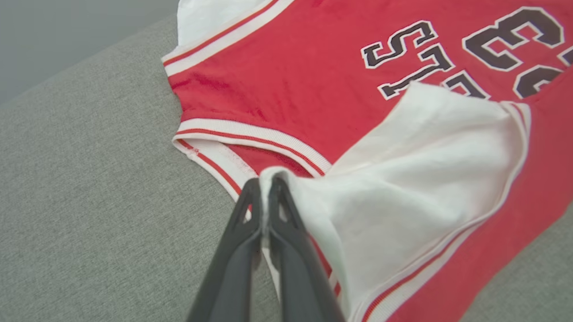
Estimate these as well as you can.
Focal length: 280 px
Of the spot at column 137, row 16 and the spot at column 439, row 183, the one with the larger depth is the spot at column 137, row 16.
From the lens, the spot at column 11, row 2 is about 0.352 meters away.
Of the pair the spot at column 511, row 38 and the spot at column 519, row 289, the one farther out is the spot at column 511, row 38.
The camera sees the spot at column 395, row 50 at a depth of 0.230 meters.
The spot at column 137, row 16 and the spot at column 11, row 2 are 0.181 meters apart.
Seen from the camera, the spot at column 246, row 254 lies at a depth of 0.071 meters.
